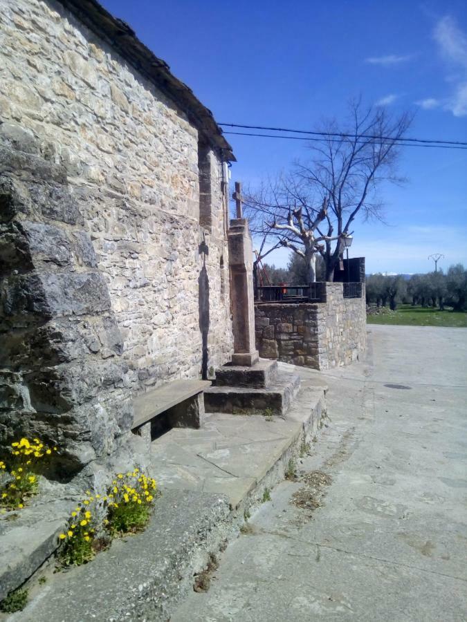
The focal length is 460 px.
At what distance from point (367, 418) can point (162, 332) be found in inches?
152

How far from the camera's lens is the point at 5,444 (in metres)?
2.61

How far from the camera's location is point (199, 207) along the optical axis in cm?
683

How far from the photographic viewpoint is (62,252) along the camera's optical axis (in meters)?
2.68

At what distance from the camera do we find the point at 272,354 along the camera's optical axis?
417 inches

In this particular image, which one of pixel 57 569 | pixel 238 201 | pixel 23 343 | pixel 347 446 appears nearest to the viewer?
pixel 57 569

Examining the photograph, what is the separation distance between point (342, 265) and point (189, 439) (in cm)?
1406

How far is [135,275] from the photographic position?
189 inches

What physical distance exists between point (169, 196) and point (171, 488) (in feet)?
11.7

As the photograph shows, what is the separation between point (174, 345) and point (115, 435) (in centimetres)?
289

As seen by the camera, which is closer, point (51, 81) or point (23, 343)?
point (23, 343)

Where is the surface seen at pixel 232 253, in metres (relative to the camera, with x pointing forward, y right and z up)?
(6.15, -0.02, 0.77)

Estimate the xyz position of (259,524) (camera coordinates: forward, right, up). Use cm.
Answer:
(335, 19, -157)

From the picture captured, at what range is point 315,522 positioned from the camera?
136 inches

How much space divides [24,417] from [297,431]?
3089 mm

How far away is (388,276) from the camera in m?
49.9

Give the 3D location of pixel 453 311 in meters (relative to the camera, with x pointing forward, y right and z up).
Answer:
(40.66, 19.62, -0.03)

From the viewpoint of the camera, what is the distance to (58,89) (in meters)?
3.77

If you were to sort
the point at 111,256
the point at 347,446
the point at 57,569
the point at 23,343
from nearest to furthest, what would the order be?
the point at 57,569, the point at 23,343, the point at 111,256, the point at 347,446

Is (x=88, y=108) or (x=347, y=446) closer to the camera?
(x=88, y=108)

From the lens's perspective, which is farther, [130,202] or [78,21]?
[130,202]

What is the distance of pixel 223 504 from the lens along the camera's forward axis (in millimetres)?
2896

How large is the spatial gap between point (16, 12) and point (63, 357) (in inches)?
107
